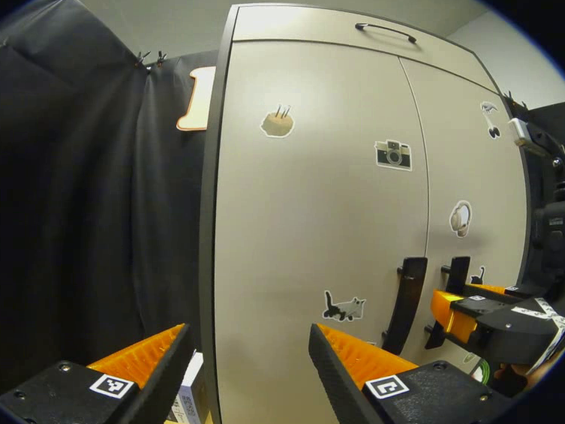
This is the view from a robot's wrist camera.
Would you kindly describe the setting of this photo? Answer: It appears to be an indoor workspace or lab with a pale cabinet standing in front of dark curtains.
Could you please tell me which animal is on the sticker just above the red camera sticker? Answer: The camera sticker isn't red; it's dark grey.
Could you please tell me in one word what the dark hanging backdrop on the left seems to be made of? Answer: Fabric
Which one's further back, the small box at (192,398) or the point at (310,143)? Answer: small box at (192,398)
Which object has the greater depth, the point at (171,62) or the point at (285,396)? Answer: point at (171,62)
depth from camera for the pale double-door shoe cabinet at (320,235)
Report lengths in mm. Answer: 254
